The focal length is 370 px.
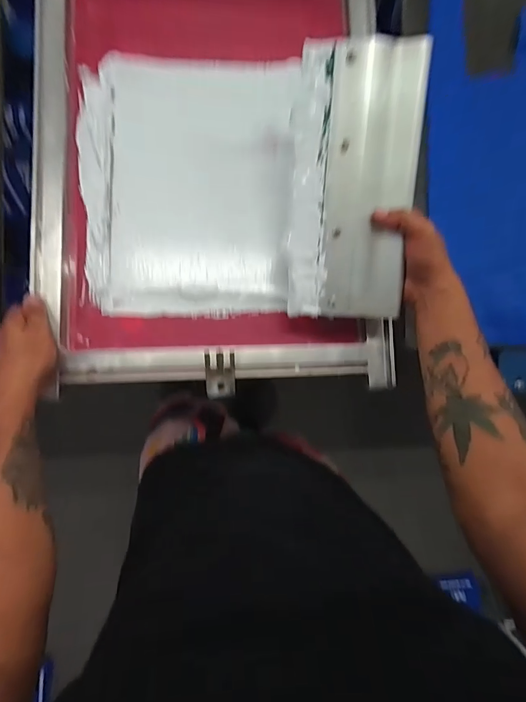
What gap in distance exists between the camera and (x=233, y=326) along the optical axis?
526mm

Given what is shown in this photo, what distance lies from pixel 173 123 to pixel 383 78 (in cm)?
29.3

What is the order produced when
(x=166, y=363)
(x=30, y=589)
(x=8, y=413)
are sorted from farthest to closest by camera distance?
(x=166, y=363), (x=8, y=413), (x=30, y=589)

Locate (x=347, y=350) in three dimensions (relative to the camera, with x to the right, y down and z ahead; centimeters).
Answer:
(11.8, -0.1, 52.3)

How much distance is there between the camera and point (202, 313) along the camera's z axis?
0.523 m

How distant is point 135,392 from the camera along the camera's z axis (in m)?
0.760

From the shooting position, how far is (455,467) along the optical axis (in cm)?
37.2

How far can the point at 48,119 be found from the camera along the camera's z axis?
0.499 metres

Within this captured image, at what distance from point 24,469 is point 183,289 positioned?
28.3 cm

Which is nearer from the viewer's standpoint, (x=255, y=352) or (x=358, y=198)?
(x=358, y=198)

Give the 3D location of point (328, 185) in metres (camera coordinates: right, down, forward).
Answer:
(0.078, -0.196, 0.443)

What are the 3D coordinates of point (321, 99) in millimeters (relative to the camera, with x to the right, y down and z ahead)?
(66, -283, 420)

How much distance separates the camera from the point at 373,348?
520 mm

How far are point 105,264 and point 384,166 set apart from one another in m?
0.376

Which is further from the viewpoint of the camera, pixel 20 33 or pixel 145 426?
pixel 145 426

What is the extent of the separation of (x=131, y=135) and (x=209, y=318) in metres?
0.280

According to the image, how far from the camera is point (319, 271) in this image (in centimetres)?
46.6

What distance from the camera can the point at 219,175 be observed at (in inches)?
21.32

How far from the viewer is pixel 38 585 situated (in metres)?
0.342

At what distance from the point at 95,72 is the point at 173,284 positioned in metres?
0.315

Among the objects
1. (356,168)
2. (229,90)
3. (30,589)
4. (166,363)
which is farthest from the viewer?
(229,90)

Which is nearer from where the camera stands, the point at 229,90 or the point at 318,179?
the point at 318,179

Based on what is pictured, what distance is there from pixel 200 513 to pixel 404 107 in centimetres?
48.4
